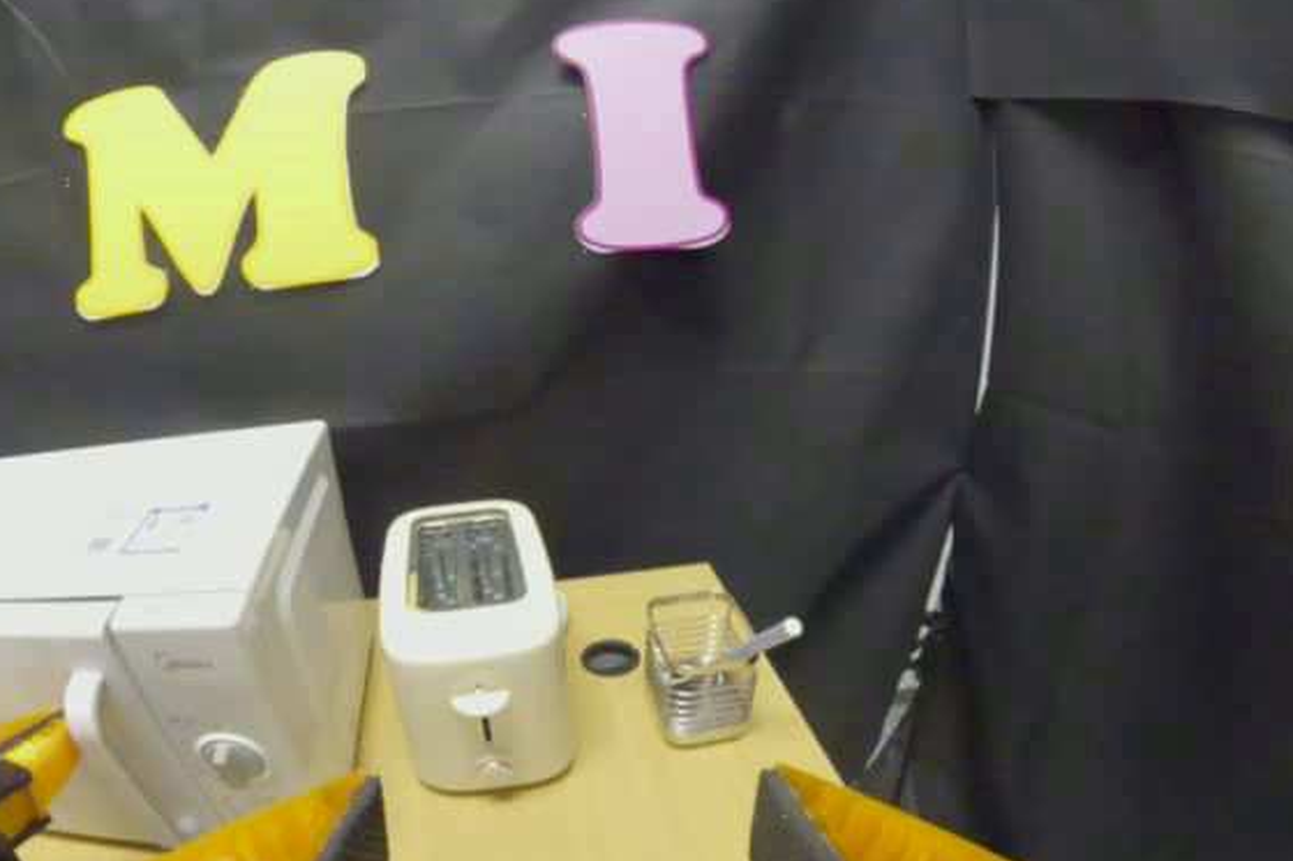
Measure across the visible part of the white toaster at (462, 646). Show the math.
Actual size: about 12.3 cm
Edge pixels: (379, 649), (562, 643)
Apparent size = sqrt((562 - 379)^2 + (649 - 643)^2) = 183 px
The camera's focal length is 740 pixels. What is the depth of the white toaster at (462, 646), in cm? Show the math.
Depth = focal length * actual size / apparent size = 740 * 12.3 / 183 = 49.7 cm
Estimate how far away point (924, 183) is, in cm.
72.5
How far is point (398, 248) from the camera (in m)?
0.74
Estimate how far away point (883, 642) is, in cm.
105.1
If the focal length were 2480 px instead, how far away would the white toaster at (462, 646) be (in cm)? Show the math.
Depth = focal length * actual size / apparent size = 2480 * 12.3 / 183 = 166.7 cm
